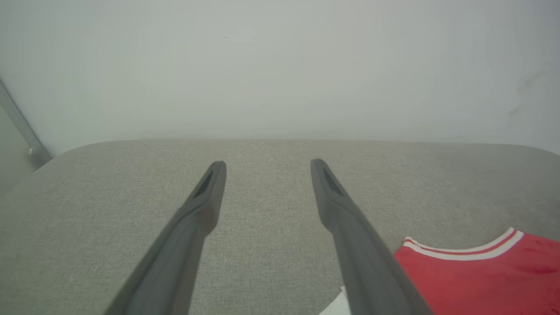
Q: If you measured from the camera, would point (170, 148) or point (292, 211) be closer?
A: Point (292, 211).
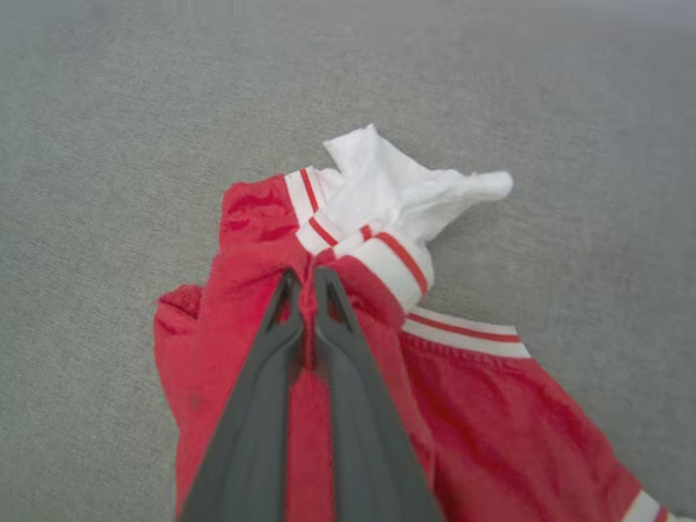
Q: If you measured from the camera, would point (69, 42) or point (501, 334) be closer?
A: Point (501, 334).
